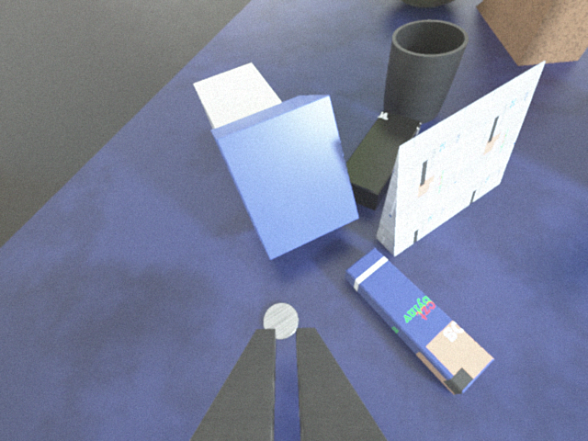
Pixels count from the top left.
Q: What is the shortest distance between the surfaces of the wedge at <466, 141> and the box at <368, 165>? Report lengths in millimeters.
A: 16 mm
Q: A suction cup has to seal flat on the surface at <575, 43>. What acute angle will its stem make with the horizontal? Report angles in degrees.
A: 0 degrees
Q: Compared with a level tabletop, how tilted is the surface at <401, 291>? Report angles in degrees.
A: 0 degrees
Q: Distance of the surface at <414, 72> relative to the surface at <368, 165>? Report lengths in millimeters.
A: 77 mm
